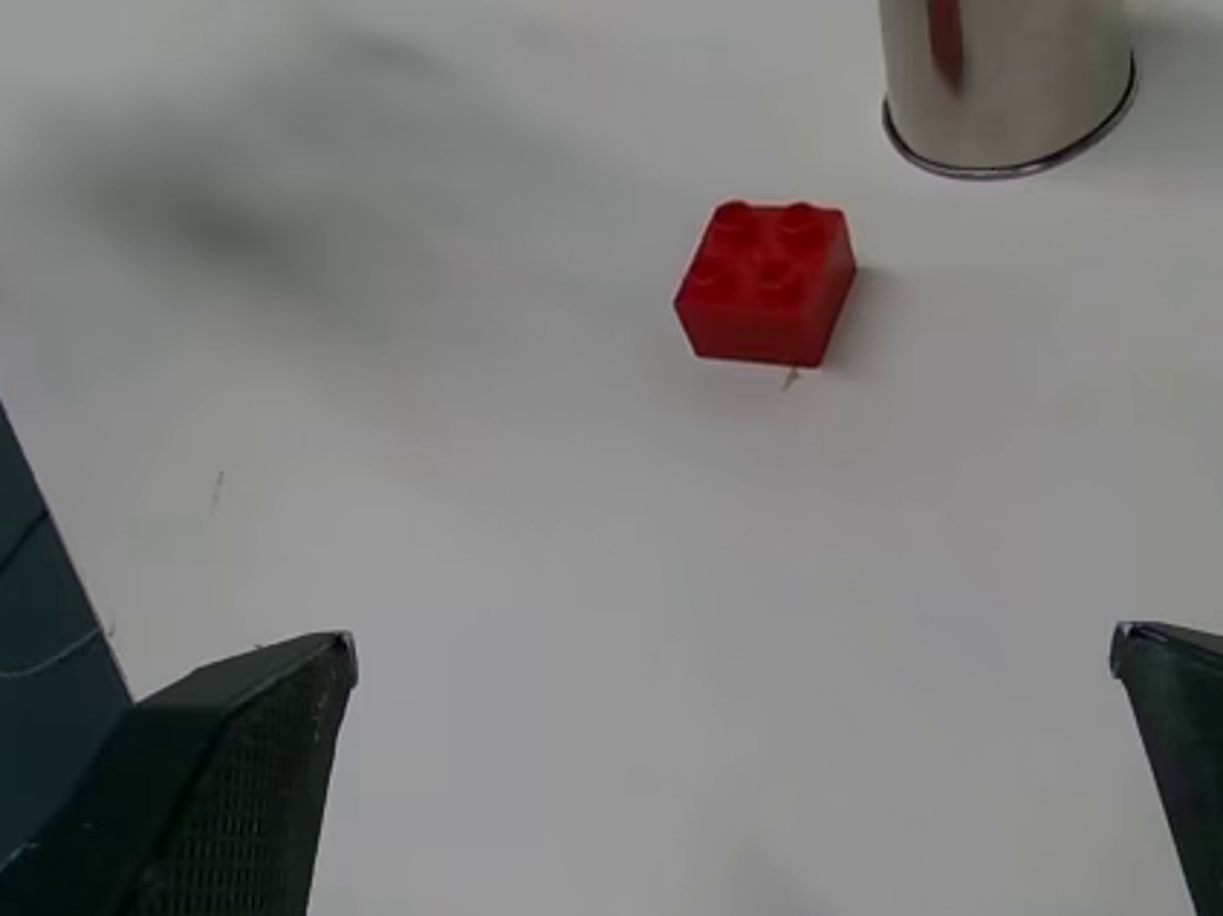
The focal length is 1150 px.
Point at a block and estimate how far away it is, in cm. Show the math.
Location: (767, 281)
Edges: (686, 273), (847, 290)
Apparent span = sqrt((847 - 686)**2 + (290 - 273)**2) = 162 px
Physical span ~ 3.7 cm
Distance from the camera = focal length * physical span / apparent span = 1150 * 3.7 / 162 = 26.3 cm
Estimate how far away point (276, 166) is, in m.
0.37
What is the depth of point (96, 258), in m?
0.38
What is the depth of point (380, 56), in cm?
38.6
